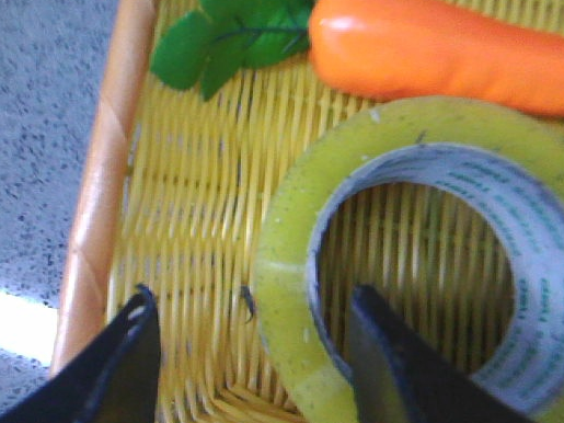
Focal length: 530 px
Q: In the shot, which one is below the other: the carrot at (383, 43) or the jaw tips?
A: The jaw tips
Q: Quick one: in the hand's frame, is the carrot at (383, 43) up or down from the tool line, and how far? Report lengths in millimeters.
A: 51 millimeters up
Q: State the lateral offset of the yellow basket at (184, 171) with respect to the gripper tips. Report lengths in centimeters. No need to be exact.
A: 2 centimeters to the left
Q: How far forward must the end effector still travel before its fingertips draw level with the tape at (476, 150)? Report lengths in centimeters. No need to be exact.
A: Roughly 5 centimeters
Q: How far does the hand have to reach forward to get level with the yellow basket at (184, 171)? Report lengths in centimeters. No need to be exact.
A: Roughly 8 centimeters
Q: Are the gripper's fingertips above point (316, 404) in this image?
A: Yes
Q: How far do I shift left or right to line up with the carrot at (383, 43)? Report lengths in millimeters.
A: 47 millimeters to the right
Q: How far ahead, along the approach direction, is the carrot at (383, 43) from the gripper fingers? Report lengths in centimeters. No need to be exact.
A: Roughly 9 centimeters
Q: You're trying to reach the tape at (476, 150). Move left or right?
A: Right
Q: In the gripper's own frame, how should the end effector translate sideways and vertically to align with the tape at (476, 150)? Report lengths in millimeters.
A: 68 millimeters to the right, 23 millimeters up
